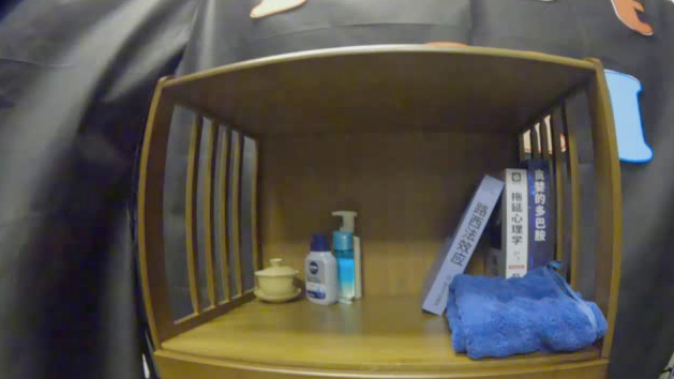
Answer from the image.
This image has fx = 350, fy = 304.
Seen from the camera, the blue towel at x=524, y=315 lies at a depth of 28.8 centimeters.
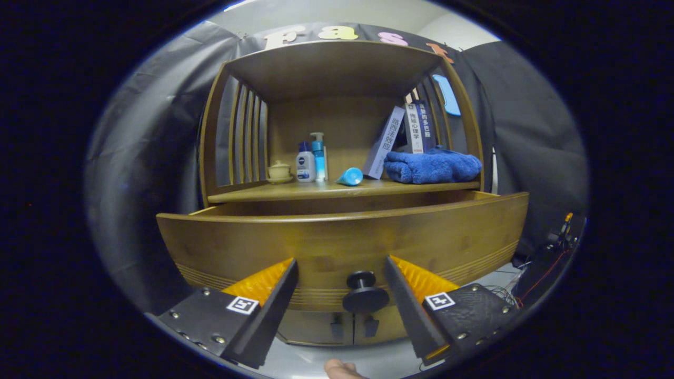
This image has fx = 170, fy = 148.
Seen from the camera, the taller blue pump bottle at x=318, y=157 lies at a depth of 53.1 centimeters.
